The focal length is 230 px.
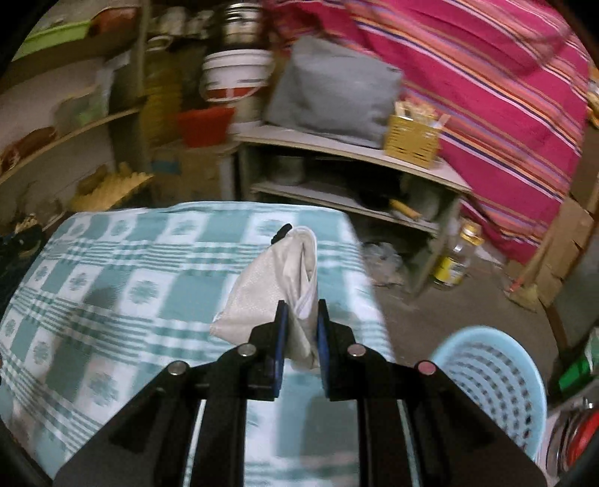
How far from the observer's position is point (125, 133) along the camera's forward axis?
0.603 m

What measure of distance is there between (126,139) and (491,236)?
178.9cm

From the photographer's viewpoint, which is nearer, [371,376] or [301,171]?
[371,376]

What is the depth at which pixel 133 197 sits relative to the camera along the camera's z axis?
64.0 centimetres

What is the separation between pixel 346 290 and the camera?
0.957 feet

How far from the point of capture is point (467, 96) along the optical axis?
61.1 cm

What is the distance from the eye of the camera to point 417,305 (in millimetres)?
886

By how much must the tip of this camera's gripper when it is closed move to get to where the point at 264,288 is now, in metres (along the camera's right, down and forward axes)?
(-0.023, -0.011, 0.006)

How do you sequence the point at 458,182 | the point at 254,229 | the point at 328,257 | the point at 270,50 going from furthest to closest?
the point at 270,50 → the point at 458,182 → the point at 254,229 → the point at 328,257

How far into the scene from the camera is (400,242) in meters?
0.935

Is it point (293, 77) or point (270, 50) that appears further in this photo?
point (270, 50)

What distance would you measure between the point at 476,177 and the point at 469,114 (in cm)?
29.5

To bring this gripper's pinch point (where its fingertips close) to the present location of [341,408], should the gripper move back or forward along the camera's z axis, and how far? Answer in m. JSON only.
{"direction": "forward", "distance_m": 0.046}

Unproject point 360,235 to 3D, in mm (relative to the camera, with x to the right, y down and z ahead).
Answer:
(249, -43, 931)

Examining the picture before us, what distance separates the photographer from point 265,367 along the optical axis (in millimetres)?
70

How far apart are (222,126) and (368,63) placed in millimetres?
524

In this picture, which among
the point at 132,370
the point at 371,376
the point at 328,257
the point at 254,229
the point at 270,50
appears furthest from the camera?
the point at 270,50

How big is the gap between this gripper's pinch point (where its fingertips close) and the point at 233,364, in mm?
66

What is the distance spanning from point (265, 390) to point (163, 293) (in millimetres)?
267

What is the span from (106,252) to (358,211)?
71.8 centimetres

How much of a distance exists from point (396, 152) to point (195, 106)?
0.871m

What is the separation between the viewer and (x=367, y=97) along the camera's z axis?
574mm

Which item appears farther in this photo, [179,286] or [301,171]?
[301,171]

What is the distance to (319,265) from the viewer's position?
0.325 meters

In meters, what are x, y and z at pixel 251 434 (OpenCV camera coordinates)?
(-0.044, 0.168, 0.150)

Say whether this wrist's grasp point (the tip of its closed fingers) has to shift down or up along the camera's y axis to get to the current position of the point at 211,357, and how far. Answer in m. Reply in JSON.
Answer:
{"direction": "down", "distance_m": 0.080}

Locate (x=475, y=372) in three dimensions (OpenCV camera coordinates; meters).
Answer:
(0.279, 0.202, 0.245)
